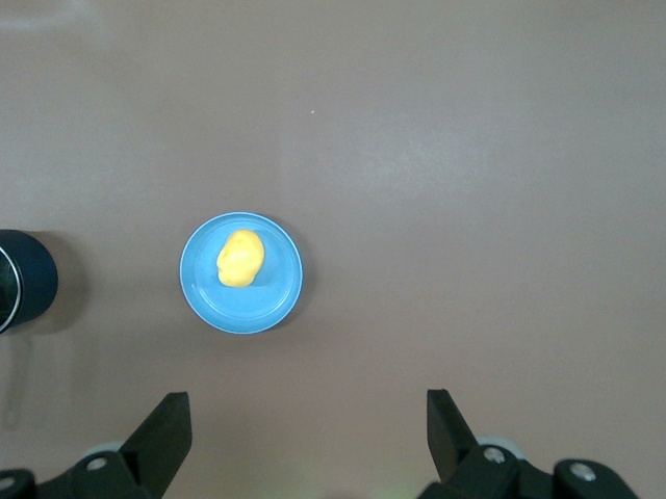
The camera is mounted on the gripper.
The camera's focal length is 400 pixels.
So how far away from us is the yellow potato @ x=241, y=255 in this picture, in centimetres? Depth: 60.5 centimetres.
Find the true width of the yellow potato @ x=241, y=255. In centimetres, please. 6.5 centimetres wide.
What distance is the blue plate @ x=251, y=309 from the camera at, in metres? I'd say 0.667 metres.
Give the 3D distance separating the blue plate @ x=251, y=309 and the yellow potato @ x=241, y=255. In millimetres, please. 110 millimetres
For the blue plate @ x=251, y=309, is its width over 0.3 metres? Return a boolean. False
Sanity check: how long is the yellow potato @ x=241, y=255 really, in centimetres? It's about 9.1 centimetres long.
